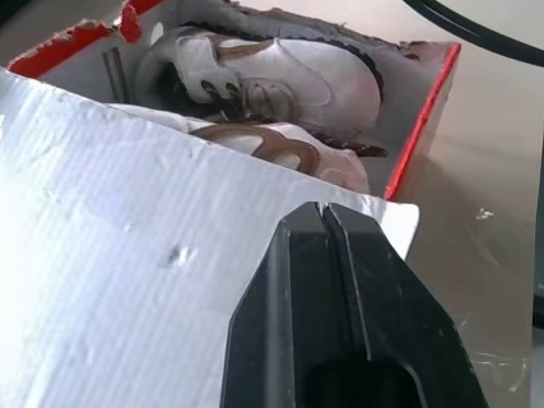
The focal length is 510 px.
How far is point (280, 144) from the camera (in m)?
0.208
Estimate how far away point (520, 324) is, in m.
0.248
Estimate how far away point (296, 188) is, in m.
0.168
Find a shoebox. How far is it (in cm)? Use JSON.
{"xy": [69, 246], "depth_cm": 17.6}
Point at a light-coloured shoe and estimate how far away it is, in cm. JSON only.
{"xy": [312, 86], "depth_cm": 24.6}
